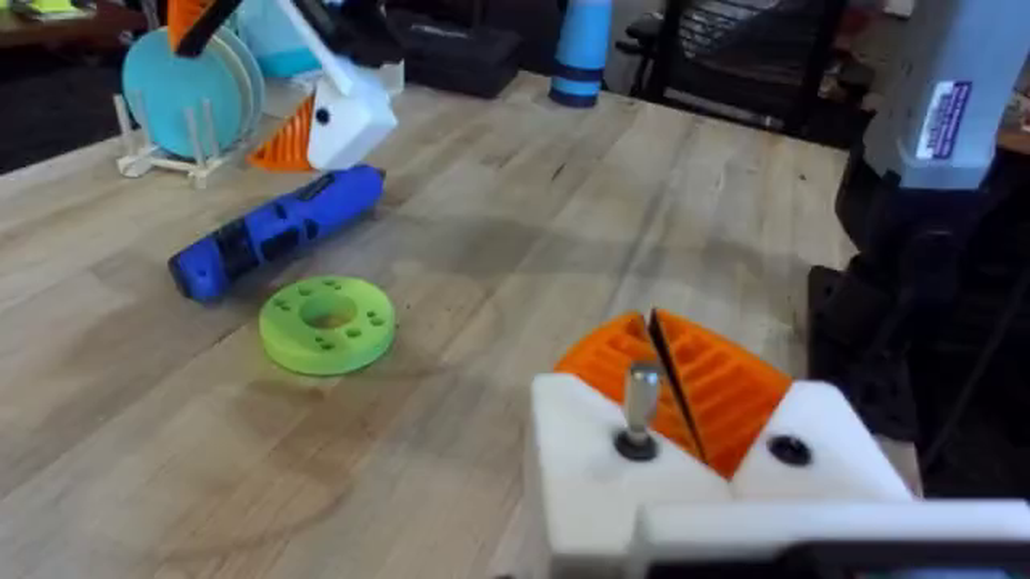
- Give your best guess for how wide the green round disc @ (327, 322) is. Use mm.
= 87
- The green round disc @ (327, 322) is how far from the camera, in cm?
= 41.2
